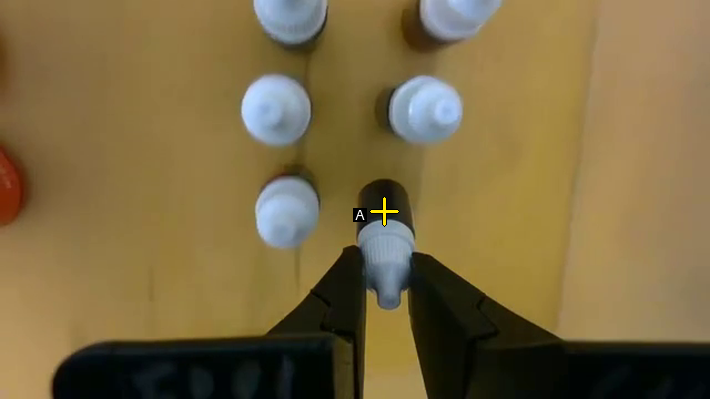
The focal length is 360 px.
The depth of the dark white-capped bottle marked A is 0.11 m.
